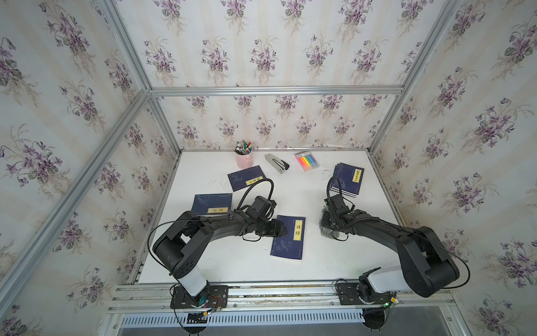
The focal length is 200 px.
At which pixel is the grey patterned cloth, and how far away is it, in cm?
(325, 232), 90.1 cm
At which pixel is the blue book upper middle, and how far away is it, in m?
(350, 176), 1.082 m
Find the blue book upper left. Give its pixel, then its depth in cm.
(240, 179), 108.6 cm
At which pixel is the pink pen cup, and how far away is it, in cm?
(244, 162), 108.1 cm
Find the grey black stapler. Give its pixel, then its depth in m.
(280, 167), 1.120 m
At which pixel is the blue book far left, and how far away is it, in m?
(205, 204), 0.984 m
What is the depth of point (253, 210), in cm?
73.1
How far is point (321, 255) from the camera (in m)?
0.85
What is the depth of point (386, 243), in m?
0.54
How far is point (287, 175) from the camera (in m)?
1.13
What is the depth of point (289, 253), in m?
0.83
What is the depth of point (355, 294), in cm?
74.6
